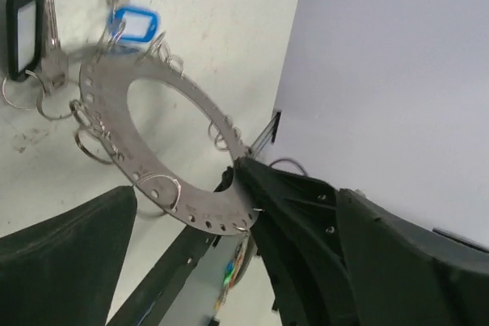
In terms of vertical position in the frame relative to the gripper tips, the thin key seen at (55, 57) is further up.
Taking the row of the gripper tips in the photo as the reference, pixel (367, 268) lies below it.
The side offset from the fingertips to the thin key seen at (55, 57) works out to 94mm to the left.
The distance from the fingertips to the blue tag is 152mm.
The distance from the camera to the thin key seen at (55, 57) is 177mm.
